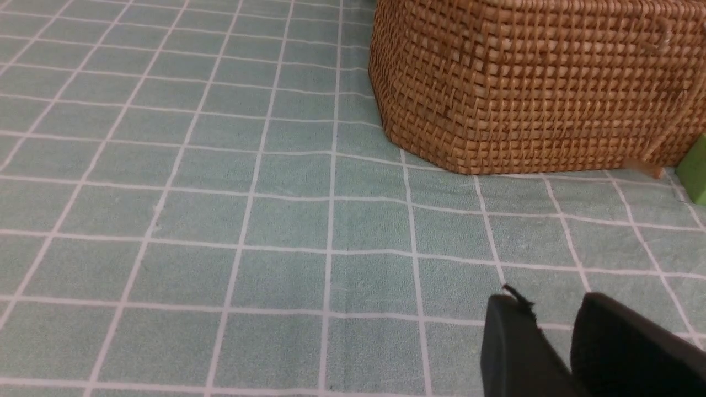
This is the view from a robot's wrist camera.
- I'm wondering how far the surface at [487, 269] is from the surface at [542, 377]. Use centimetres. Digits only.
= 20.4
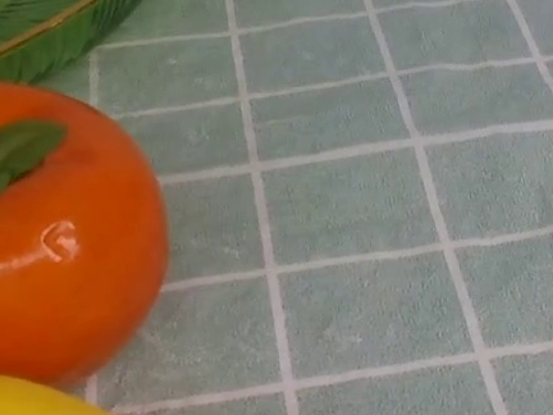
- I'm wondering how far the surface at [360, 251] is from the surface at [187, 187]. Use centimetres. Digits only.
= 6.0
